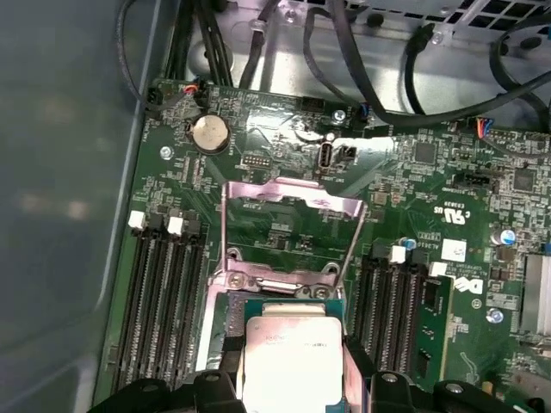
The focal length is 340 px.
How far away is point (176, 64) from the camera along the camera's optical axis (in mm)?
214

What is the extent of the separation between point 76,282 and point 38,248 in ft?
0.112

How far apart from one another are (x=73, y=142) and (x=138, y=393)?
0.101 m

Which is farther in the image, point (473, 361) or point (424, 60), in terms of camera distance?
point (424, 60)

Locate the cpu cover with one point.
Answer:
(284, 194)

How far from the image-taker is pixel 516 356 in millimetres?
185

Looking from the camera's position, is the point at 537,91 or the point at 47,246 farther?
the point at 537,91

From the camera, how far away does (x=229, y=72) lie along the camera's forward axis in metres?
0.210

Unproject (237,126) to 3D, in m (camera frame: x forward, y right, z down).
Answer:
(0.196, -0.021, -0.048)

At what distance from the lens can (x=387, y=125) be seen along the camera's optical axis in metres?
0.196

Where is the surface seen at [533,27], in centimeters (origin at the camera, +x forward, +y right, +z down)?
(20.0, 15.3, -10.8)

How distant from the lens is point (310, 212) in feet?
0.629

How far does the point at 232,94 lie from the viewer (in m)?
0.198

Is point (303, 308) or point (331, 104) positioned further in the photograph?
point (331, 104)

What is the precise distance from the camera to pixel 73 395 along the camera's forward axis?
171mm

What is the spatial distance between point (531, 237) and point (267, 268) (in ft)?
0.492

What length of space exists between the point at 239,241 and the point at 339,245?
0.056m

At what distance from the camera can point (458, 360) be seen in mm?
185
